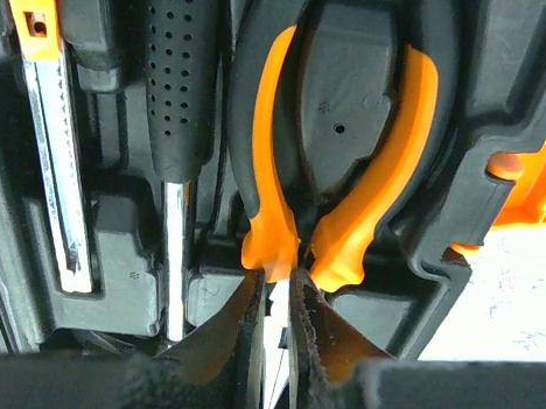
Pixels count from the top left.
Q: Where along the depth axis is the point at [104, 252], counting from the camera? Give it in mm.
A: Depth: 151 millimetres.
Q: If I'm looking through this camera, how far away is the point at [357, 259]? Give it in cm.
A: Roughly 14.8 centimetres.
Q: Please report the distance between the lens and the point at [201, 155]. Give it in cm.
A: About 13.8 centimetres from the camera.
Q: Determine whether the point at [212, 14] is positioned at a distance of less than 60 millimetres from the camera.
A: no
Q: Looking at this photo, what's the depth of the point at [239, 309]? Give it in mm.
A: It's 101 millimetres away.
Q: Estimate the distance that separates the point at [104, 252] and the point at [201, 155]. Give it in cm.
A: Estimated: 4.8 centimetres.
